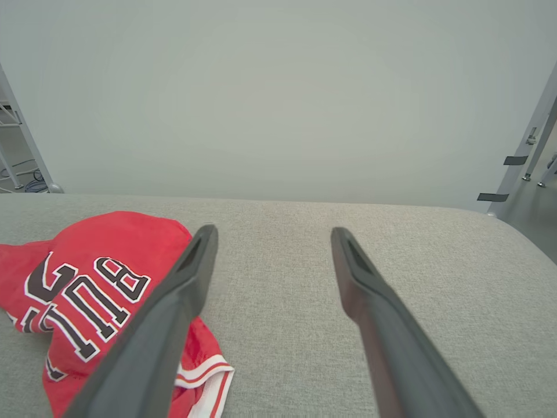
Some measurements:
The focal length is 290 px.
[request] Estimate the camera's range to the surface at x=332, y=39. A rough figure will do.
[reply] 21 in
[request] Which is closer to where the photo was taken from, the surface at x=297, y=62 or the surface at x=34, y=188?
[reply] the surface at x=297, y=62
[request] distance camera the surface at x=275, y=230
A rough figure will do.
[reply] 17 in
[request] How far does the surface at x=539, y=200 lie from the point of view of this shot? A rough figure will do.
[reply] 58 in
[request] What depth would a depth sensor at the camera report for the surface at x=38, y=93? A rough figure will do.
[reply] 25 in
[request] please estimate depth for the surface at x=148, y=259
A rough figure will do.
[reply] 11 in
